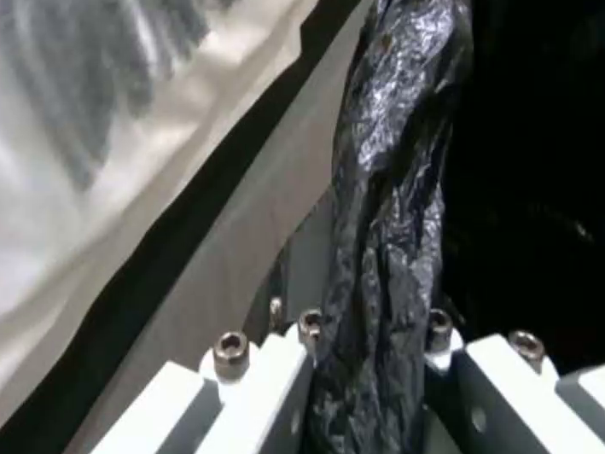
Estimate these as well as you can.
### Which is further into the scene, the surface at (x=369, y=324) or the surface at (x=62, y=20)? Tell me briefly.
The farther one is the surface at (x=62, y=20).

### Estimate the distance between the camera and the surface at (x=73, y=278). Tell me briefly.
I'd estimate 10.4 in.

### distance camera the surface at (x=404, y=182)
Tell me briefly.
4.1 in, roughly.

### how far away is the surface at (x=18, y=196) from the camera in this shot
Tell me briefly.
That's 8.4 in.

